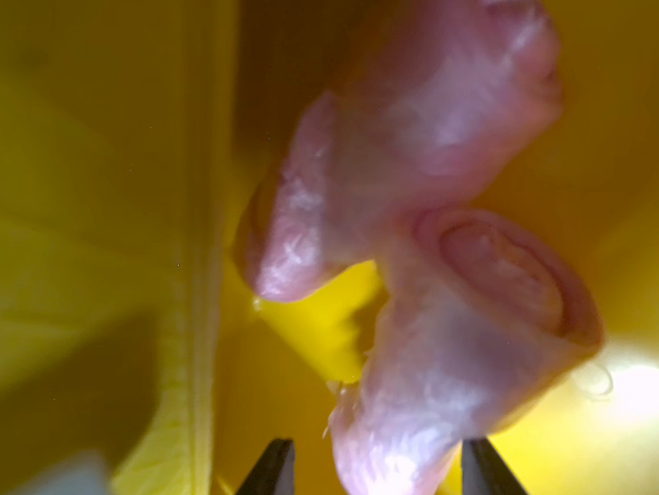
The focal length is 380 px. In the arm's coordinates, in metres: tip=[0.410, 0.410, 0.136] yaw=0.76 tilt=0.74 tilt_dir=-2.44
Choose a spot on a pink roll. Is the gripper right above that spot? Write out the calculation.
Pink roll: pixel (488, 322)
Where the gripper would land: (372, 456)
Error right in the image ≈ 0.019 m
Error up in the image ≈ 0.041 m
Image right, in the arm's axes = (cos(yaw), sin(yaw)) = (cos(0.76), sin(0.76)) = (0.725, 0.689)
Image up, in the arm's axes = (-sin(yaw), cos(yaw)) = (-0.689, 0.725)
Move = error right × image right + error up × image up = 0.019 × (0.725, 0.689) + 0.041 × (-0.689, 0.725) = (-0.014, 0.043) m
Goal = tip + move = (0.410, 0.410) + (-0.014, 0.043) = (0.396, 0.453) m
Distance to move = √((-0.014)² + 0.043²) = 0.045 m
Lined up (within 0.02 m)? 0.045 ≥ 0.02, so no
